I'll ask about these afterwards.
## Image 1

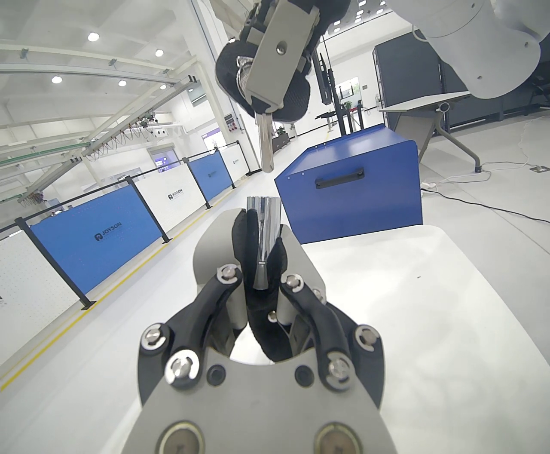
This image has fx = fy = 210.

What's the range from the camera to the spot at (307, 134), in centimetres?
786.0 centimeters.
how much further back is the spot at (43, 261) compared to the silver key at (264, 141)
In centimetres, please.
210.6 centimeters.
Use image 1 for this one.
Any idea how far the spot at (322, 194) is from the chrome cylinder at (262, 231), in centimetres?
59.3 centimeters.
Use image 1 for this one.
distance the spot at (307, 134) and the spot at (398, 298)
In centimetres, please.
853.8 centimeters.
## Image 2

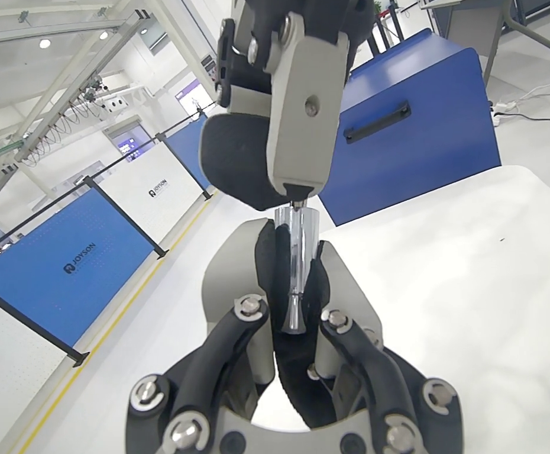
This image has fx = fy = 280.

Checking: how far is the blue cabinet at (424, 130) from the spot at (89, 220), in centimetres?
341.8 centimeters.
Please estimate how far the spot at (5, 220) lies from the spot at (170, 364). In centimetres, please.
471.5 centimeters.
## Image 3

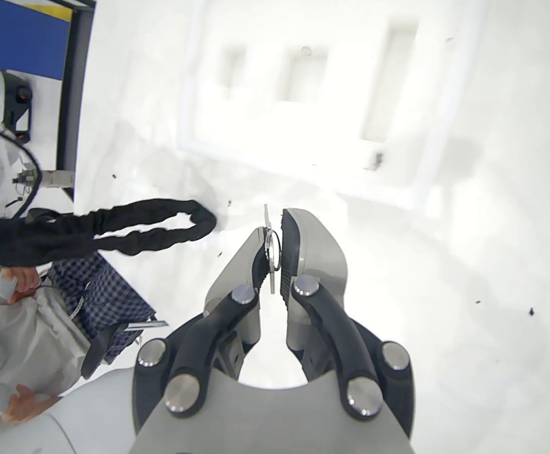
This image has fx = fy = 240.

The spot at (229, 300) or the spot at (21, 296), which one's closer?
The spot at (229, 300).
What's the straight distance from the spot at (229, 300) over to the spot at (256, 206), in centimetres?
25.2 centimeters.
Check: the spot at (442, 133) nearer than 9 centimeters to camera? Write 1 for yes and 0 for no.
0
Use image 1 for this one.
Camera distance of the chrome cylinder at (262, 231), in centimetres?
10.9 centimeters.
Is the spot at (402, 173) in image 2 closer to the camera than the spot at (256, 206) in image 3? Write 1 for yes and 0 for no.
0
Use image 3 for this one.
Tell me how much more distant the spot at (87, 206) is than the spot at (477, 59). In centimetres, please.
39.8 centimeters.
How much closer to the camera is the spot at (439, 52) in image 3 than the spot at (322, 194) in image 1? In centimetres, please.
47.4 centimeters.
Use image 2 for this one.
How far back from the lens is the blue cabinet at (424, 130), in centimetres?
57.6 centimeters.
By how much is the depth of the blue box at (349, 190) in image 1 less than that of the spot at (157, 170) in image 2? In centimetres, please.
343.9 centimeters.
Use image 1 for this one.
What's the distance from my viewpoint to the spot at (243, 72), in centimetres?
11.6 centimeters.
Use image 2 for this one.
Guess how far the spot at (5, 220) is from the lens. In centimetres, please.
453.9 centimeters.
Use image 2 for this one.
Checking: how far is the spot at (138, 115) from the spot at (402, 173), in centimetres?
713.1 centimeters.
